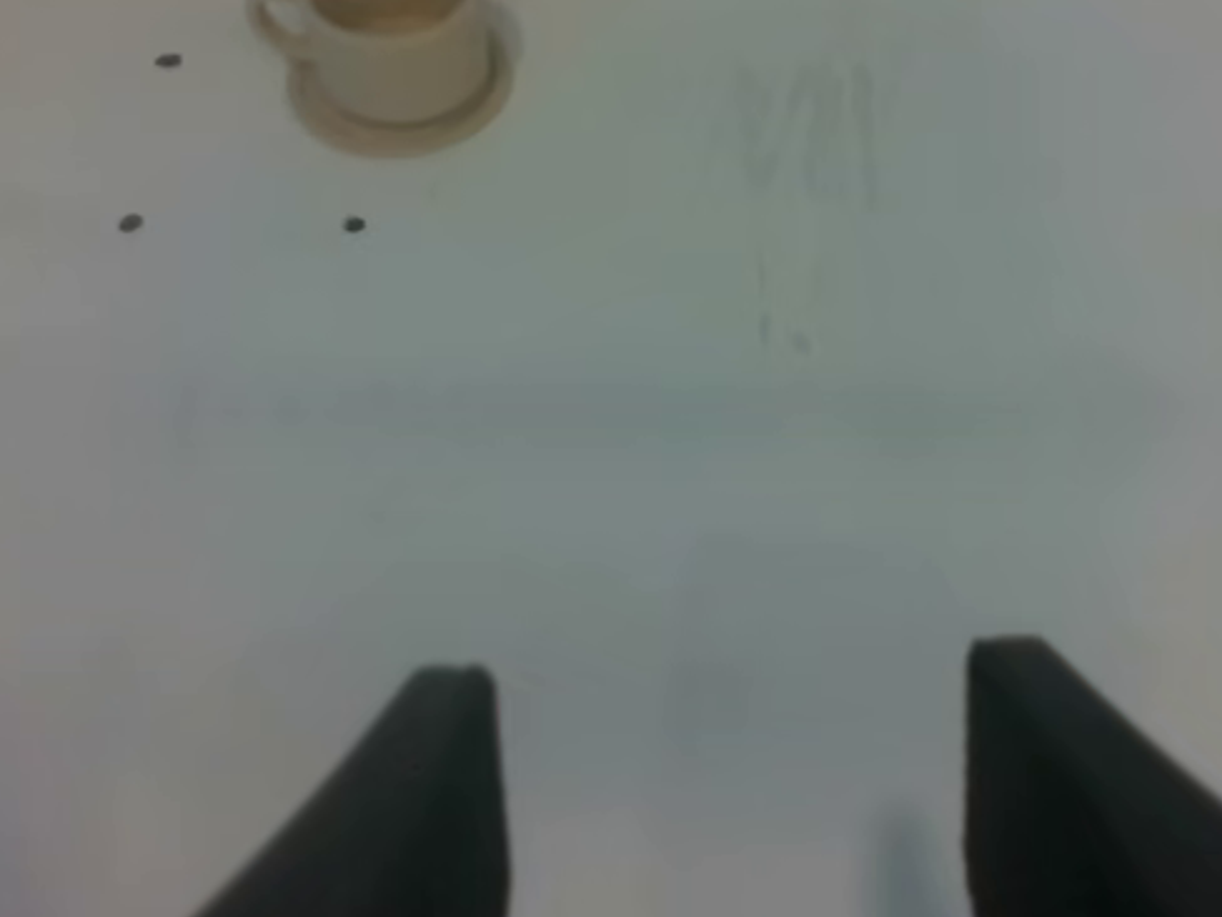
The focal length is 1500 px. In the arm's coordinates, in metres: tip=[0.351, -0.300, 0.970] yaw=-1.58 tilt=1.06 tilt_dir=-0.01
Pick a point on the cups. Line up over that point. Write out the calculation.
Cups: pixel (389, 6)
Spot straight below the gripper: below the image
Error right in the image ≈ -0.096 m
Error up in the image ≈ 0.372 m
Image right, in the arm's axes = (cos(yaw), sin(yaw)) = (cos(-1.58), sin(-1.58)) = (-0.009, -1.000)
Image up, in the arm's axes = (-sin(yaw), cos(yaw)) = (1.000, -0.009)
Move = error right * image right + error up * image up = -0.096 * (-0.009, -1.000) + 0.372 * (1.000, -0.009) = (0.373, 0.093) m
New position = tip + move = (0.351, -0.300) + (0.373, 0.093) = (0.724, -0.207) m
Distance to move = sqrt(0.373^2 + 0.093^2) = 0.384 m
Lined up already (within 0.02 m)? 0.384 >= 0.02, so no
